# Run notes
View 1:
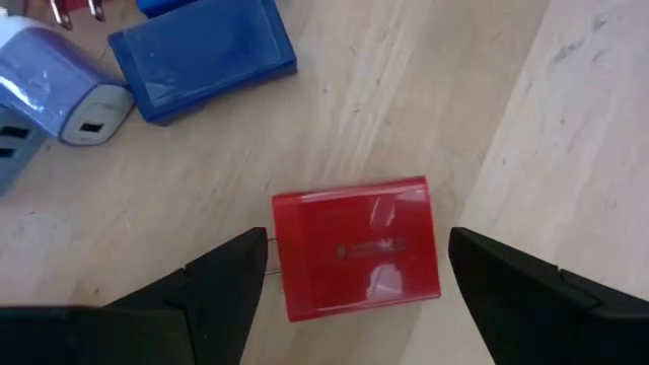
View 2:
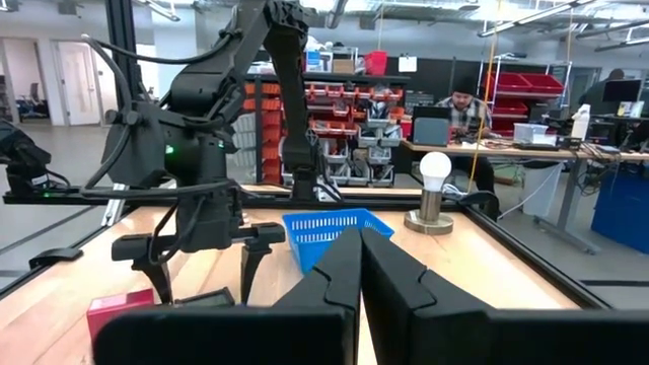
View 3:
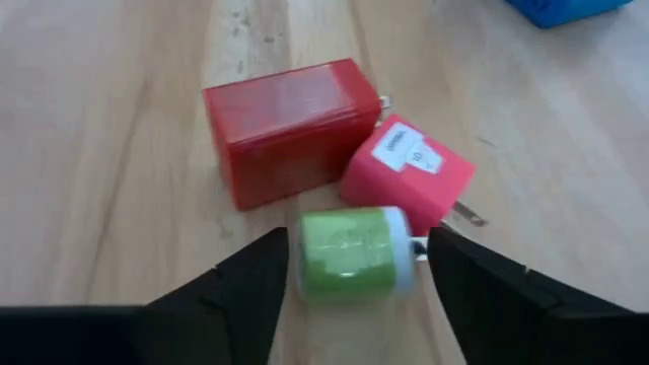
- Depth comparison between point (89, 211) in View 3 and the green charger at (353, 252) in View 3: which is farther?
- Point (89, 211) in View 3
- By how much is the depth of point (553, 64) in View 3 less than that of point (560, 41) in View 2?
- 396.9 cm
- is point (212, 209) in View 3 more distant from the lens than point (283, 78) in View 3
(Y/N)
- Y
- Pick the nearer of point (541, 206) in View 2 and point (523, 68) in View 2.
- Point (541, 206) in View 2
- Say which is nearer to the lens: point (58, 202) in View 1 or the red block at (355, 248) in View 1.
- The red block at (355, 248) in View 1
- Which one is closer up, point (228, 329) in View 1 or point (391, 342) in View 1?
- Point (228, 329) in View 1
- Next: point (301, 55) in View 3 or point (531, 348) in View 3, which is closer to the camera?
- Point (531, 348) in View 3
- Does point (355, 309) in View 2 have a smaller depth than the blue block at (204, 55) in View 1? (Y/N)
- Y
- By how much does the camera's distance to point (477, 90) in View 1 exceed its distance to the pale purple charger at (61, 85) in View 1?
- 3.4 cm
